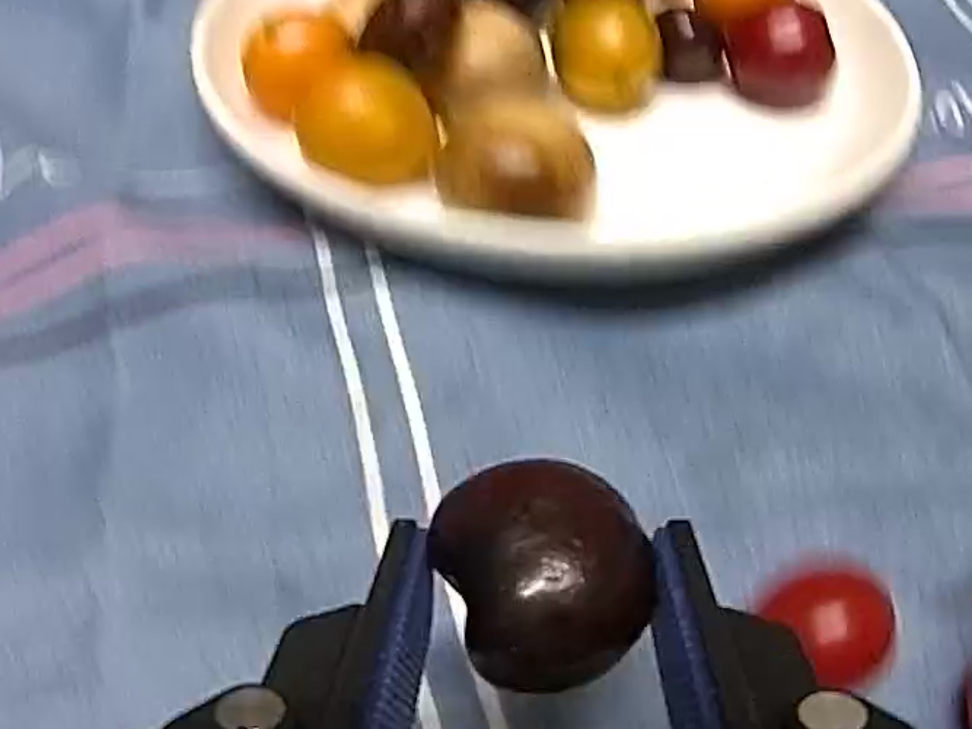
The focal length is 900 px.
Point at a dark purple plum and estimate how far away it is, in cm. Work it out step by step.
Location: (545, 576)
Endpoints: (508, 462), (590, 682)
Size in the image = sqrt((590 - 508)^2 + (682 - 462)^2) = 235 px
True size ≈ 3.1 cm
Depth = focal length * true size / size in the image = 900 * 3.1 / 235 = 11.9 cm
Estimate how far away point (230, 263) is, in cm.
23.7
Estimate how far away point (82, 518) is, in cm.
19.2
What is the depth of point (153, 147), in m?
0.29
